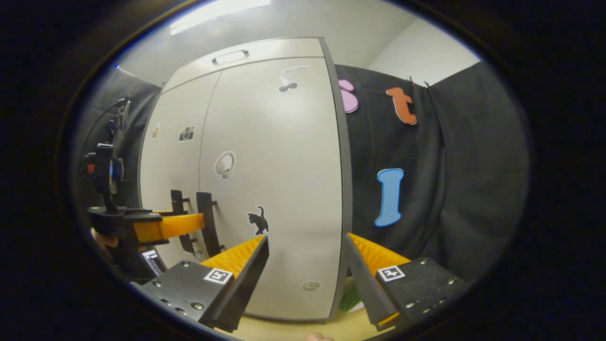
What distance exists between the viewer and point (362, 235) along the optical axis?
648 millimetres

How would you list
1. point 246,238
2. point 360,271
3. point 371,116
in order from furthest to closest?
point 371,116 > point 246,238 > point 360,271

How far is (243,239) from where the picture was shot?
0.23m

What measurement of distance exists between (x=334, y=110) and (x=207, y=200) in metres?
0.28

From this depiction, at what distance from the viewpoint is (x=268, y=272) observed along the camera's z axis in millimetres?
231

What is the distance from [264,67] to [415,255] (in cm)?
125.6

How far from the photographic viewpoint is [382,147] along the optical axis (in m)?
0.64

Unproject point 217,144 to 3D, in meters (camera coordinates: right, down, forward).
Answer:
(-0.162, -0.063, 0.247)

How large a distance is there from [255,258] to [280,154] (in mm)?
183

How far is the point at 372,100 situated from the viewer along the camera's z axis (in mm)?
632

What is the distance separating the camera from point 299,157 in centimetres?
24.6

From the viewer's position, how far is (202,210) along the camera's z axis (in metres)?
0.20

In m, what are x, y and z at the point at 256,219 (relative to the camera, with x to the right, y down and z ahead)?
(-0.079, 0.089, 0.238)

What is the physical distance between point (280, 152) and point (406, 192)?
2.311 ft

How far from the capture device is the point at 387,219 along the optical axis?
647 millimetres

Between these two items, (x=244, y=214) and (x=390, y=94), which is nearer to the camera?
(x=244, y=214)

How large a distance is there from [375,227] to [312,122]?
2.162ft

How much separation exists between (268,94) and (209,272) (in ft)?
1.03

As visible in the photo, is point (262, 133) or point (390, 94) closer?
point (262, 133)

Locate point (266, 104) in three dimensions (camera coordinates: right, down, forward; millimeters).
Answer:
(-69, -148, 253)

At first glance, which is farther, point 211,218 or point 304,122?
point 304,122

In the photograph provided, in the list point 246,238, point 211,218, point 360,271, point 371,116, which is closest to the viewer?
point 360,271

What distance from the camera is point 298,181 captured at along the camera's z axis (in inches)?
9.59
